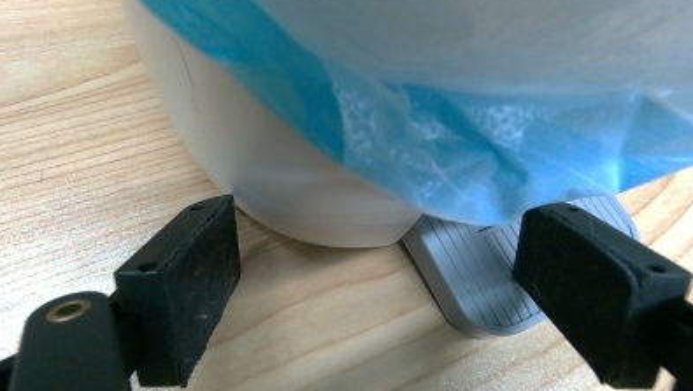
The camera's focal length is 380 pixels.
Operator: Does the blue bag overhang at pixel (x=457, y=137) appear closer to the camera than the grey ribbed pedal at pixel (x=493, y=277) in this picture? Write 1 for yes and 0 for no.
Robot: 1
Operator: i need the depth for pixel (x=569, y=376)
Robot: around 4.1 in
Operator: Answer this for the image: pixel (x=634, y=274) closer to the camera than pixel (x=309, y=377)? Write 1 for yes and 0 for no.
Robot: 1
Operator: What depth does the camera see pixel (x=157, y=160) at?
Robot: around 4.5 in
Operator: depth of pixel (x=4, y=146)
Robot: around 4.3 in
